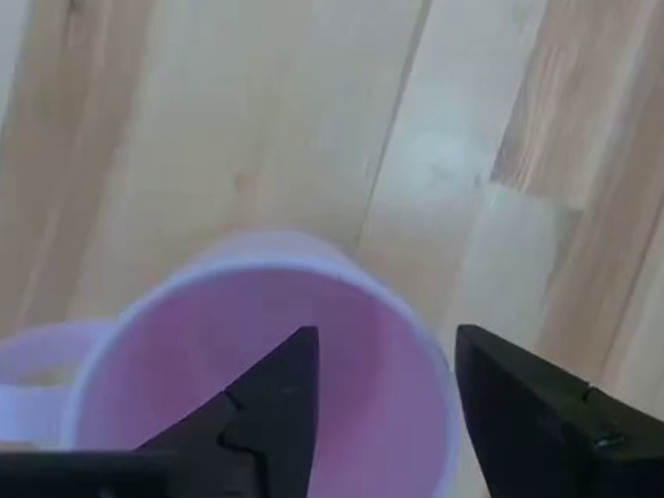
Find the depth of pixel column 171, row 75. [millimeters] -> 183 mm
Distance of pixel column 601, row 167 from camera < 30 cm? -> yes
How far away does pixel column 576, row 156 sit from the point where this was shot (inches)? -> 8 in
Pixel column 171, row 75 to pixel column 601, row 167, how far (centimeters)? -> 17 cm
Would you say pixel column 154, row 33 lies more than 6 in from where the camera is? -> yes
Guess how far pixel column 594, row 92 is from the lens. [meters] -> 0.20 m
